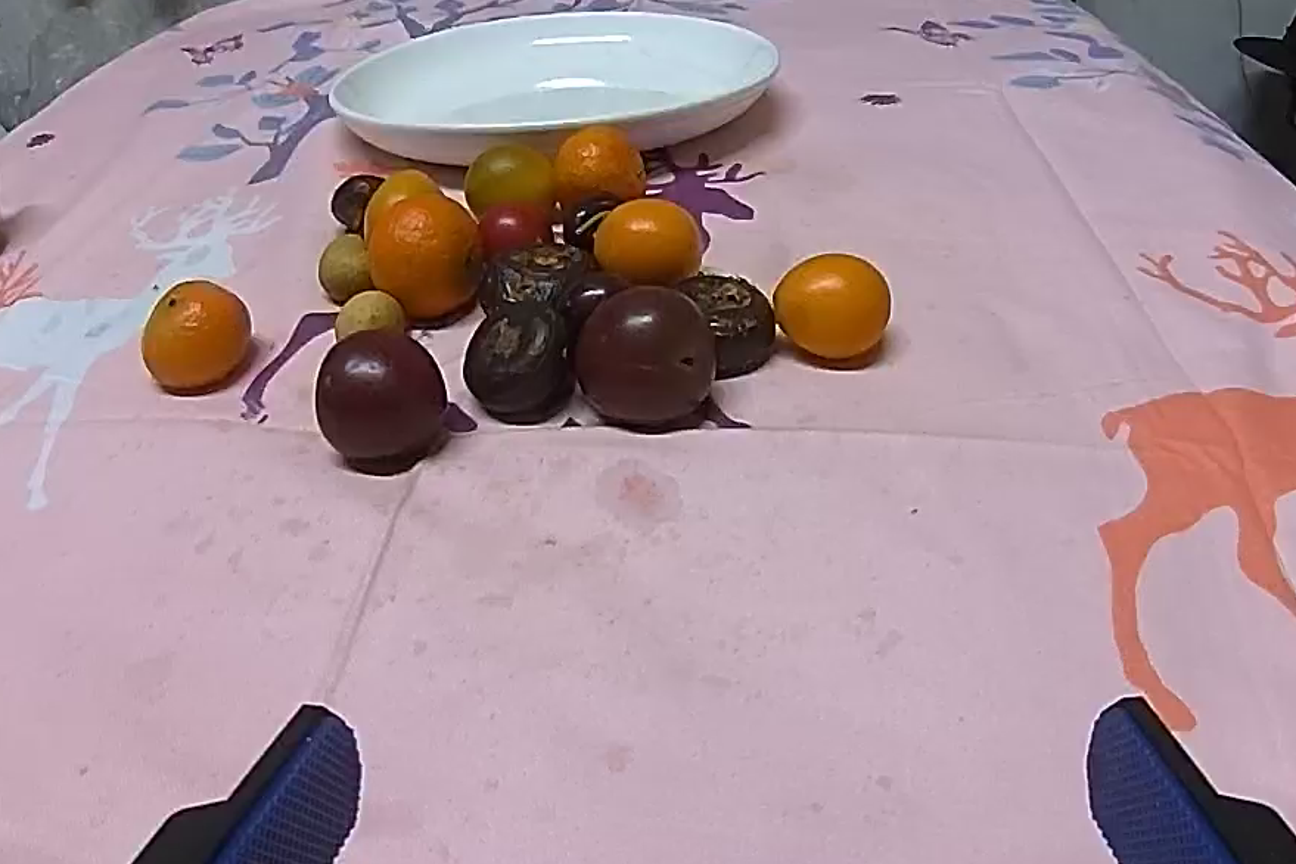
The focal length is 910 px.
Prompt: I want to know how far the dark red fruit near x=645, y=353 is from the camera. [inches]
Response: 10.1in.

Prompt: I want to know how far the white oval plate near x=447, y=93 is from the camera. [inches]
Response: 20.3in.

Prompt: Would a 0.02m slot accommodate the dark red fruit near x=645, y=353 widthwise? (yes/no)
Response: no

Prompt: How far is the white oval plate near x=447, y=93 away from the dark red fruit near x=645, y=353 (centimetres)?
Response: Approximately 35.8cm.

